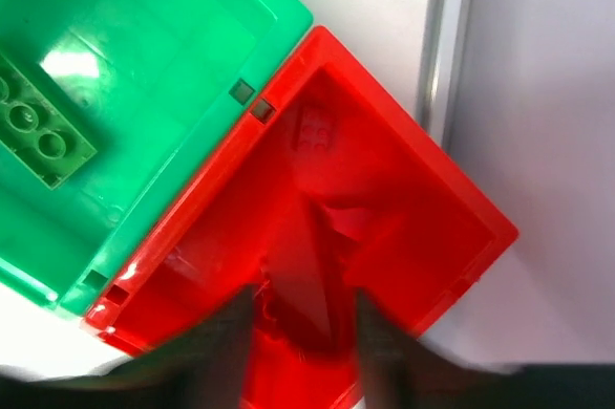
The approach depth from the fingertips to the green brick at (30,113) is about 90 millimetres.
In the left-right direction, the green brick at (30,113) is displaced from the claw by 132 millimetres to the left.
